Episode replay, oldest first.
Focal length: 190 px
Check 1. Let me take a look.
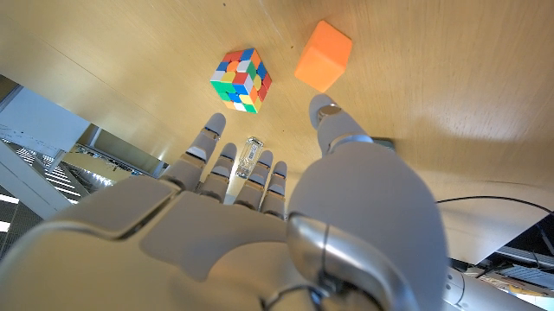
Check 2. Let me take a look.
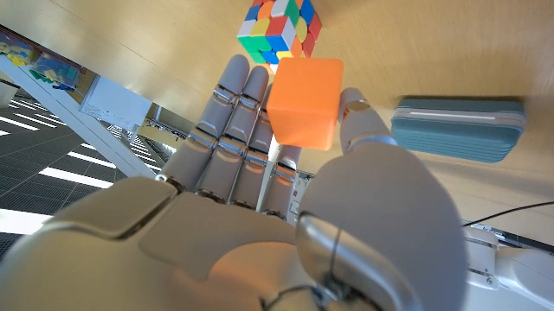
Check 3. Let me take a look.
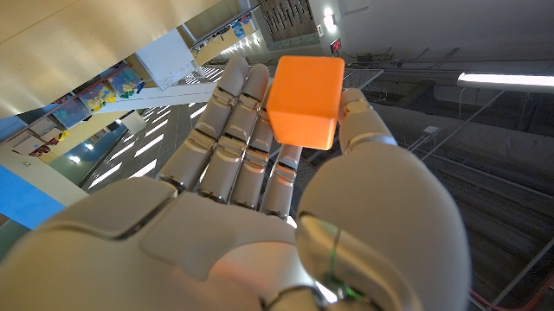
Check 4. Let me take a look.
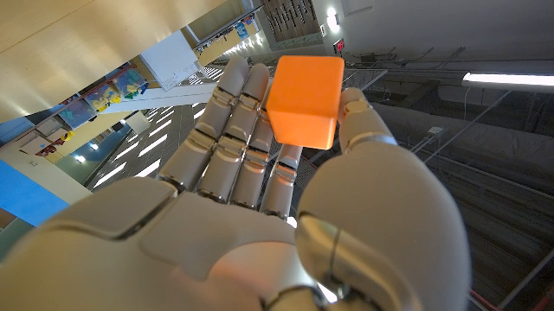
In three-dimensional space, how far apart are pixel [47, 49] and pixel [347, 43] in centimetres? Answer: approx. 576.8cm
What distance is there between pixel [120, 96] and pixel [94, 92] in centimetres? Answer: approx. 39.0cm
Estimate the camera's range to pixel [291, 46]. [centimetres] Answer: approx. 698.1cm
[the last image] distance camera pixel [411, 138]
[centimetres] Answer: approx. 289.1cm
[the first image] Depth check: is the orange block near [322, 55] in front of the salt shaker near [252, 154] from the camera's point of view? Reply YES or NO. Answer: YES
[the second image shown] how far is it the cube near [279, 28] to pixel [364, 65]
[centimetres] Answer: approx. 13.5cm
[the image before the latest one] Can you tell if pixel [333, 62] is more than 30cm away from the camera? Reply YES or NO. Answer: NO
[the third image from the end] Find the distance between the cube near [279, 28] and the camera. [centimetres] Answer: approx. 17.1cm
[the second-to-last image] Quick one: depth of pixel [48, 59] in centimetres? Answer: approx. 48.5cm
